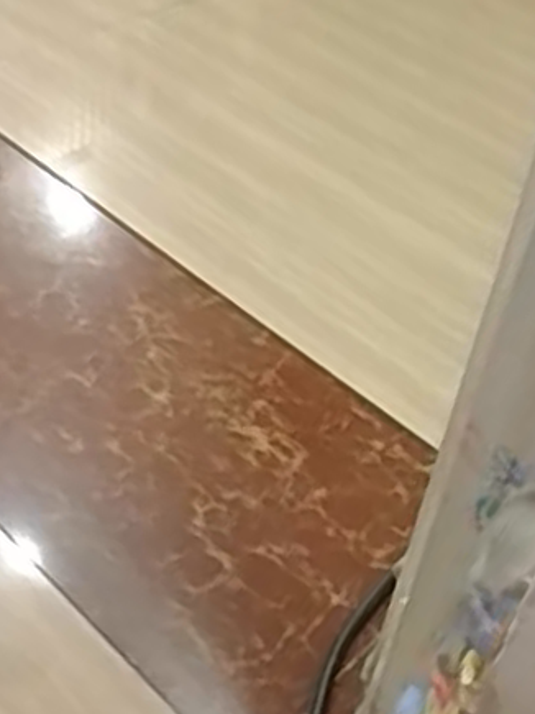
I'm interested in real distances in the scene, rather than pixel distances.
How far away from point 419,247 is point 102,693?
21.10 inches

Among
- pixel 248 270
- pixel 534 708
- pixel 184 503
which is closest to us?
pixel 534 708

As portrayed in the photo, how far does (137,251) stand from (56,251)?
74 mm

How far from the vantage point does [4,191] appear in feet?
3.201

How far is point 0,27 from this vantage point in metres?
1.230

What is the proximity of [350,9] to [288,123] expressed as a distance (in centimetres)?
32.5

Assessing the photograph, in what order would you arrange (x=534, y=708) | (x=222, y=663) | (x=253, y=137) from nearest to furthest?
(x=534, y=708) < (x=222, y=663) < (x=253, y=137)

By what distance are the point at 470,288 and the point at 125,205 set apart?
34.7 centimetres

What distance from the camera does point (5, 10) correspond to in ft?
4.144

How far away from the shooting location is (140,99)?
44.66 inches

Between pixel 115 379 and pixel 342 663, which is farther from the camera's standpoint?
pixel 115 379

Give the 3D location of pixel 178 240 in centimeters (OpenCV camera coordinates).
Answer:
(-8.6, -11.3, 94.7)

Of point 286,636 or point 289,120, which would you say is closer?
point 286,636

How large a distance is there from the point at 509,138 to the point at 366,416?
51.4 cm

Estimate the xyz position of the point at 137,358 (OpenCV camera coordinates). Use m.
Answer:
(-0.109, 0.000, 0.834)

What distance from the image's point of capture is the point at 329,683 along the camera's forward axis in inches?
25.42

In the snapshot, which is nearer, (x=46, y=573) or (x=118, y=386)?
(x=46, y=573)

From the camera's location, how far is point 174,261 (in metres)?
0.927

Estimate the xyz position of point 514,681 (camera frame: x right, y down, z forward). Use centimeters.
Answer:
(9.3, 12.1, 38.1)

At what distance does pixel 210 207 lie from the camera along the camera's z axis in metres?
0.994

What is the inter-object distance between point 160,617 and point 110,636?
0.034 meters

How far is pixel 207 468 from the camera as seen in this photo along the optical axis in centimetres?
76.1

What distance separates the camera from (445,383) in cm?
83.8
